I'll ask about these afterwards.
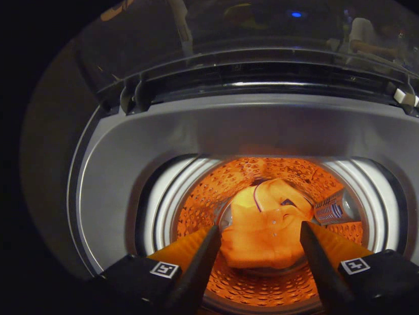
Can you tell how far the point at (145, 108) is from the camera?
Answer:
13.3 centimeters.
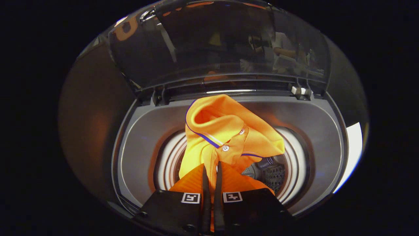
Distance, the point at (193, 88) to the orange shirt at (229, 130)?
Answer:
10.0 centimeters.
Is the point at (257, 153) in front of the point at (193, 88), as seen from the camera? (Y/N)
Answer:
Y.
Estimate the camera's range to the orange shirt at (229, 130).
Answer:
13.7 centimeters.
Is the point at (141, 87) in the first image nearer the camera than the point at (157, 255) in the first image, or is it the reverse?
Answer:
The point at (157, 255) in the first image.
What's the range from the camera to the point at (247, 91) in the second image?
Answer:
16.5 centimeters.
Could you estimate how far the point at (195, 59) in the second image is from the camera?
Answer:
13.0 centimeters.
